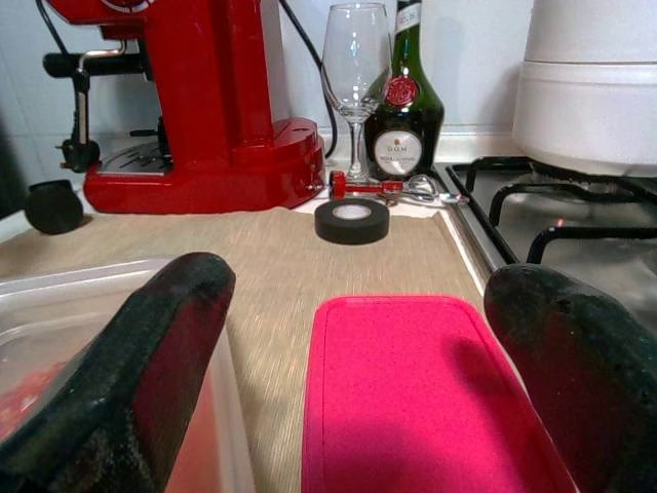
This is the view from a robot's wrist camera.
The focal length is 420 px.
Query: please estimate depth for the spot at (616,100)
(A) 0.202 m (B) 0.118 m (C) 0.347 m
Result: C
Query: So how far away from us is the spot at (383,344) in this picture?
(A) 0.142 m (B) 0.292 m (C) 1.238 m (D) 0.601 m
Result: A
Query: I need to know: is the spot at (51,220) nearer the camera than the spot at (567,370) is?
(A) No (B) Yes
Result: A
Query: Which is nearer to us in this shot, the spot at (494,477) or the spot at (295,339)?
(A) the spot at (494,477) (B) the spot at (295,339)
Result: A
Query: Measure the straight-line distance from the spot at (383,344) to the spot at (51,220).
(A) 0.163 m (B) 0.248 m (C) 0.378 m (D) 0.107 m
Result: C
